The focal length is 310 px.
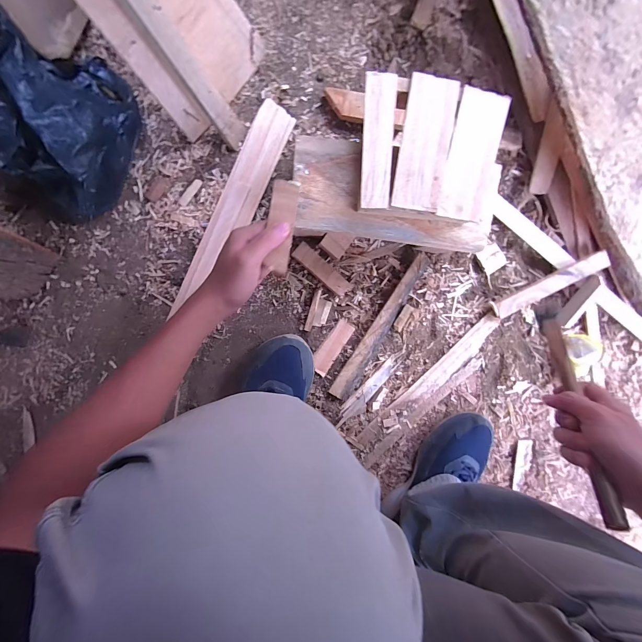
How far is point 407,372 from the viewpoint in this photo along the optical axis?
21.99 inches

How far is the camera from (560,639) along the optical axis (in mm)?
212

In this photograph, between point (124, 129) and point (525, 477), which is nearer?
point (124, 129)

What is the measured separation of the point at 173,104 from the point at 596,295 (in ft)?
2.47

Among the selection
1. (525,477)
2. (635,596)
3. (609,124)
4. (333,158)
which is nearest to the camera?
(635,596)

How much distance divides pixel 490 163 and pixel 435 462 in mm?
460

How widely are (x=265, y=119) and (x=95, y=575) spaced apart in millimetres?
550

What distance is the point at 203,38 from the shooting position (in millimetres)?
401

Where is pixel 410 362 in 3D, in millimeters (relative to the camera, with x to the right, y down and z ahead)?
(163, 75, 558)

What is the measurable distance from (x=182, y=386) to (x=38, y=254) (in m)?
0.29

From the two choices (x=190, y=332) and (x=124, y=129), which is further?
(x=124, y=129)

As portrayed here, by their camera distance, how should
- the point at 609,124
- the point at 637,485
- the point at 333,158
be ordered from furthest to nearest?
1. the point at 609,124
2. the point at 333,158
3. the point at 637,485

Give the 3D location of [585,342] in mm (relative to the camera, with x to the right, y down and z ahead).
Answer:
(480, 38, 559)

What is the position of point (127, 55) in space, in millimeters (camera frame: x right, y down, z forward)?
(-226, -310, 359)

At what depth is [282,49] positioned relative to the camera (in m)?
0.48

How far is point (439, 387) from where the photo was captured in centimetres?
56.3

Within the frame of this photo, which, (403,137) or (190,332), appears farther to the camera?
(403,137)

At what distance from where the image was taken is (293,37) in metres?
0.48

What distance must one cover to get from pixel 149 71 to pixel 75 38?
175 mm

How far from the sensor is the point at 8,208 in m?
0.49

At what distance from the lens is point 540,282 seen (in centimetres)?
53.5

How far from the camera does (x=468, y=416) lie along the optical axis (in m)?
0.54

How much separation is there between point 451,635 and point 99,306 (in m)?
0.61
